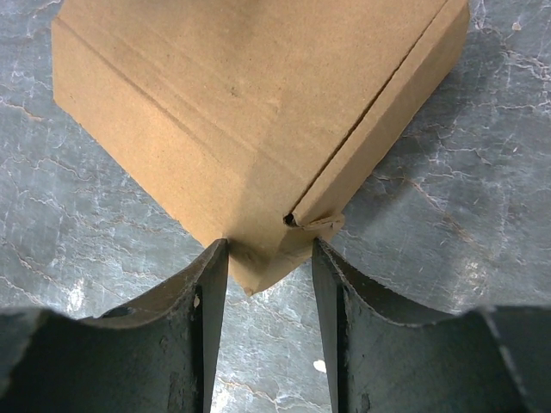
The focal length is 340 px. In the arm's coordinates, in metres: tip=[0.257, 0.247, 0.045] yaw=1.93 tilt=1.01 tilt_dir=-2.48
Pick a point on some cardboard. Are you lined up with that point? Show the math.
Cardboard: pixel (250, 112)
Spot straight below the gripper: (268, 248)
Offset right in the picture: about 0.004 m
Offset up in the picture: about 0.053 m
Picture right, in the arm's axes = (cos(yaw), sin(yaw)) = (cos(1.93), sin(1.93)) = (-0.352, 0.936)
Picture up, in the arm's axes = (-sin(yaw), cos(yaw)) = (-0.936, -0.352)
Move = offset right * picture right + offset up * picture up = 0.004 * (-0.352, 0.936) + 0.053 * (-0.936, -0.352) = (-0.051, -0.015) m
Target = tip + move = (0.257, 0.247) + (-0.051, -0.015) = (0.206, 0.232) m
Distance to move = sqrt((-0.051)^2 + (-0.015)^2) = 0.053 m
Lined up (within 0.02 m)? 0.053 >= 0.02, so no
